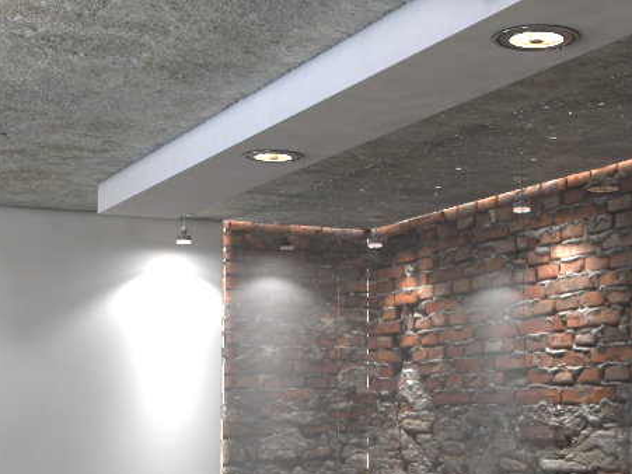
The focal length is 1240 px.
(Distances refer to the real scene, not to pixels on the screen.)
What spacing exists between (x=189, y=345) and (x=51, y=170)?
162 centimetres

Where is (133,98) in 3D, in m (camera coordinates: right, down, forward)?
(-0.59, -0.45, 4.16)

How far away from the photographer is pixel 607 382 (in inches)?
146

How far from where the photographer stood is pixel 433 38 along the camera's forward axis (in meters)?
2.97

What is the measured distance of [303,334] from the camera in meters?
5.83

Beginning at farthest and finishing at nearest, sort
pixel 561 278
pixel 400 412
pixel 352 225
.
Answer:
1. pixel 352 225
2. pixel 400 412
3. pixel 561 278

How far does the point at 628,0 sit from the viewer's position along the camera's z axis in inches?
103

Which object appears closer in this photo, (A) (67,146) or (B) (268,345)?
(A) (67,146)

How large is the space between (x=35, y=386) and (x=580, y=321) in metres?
3.43

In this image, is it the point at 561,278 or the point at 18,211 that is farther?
the point at 18,211

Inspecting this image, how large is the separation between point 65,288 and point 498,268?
2.93 m

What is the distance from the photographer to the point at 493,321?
4316mm

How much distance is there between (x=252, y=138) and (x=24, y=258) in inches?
107

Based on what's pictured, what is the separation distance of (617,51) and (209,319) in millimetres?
3763

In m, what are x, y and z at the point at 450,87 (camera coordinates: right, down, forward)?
(0.37, -0.41, 3.38)

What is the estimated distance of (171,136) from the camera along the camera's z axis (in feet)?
15.6

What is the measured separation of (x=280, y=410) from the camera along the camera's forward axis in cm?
603

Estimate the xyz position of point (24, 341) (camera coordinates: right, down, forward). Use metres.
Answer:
(-1.44, 0.52, 6.42)

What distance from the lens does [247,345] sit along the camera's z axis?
6483 mm

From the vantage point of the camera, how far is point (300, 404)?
582 cm

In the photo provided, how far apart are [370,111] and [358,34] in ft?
1.20

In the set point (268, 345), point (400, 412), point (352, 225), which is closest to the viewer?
point (400, 412)

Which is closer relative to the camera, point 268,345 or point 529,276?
point 529,276
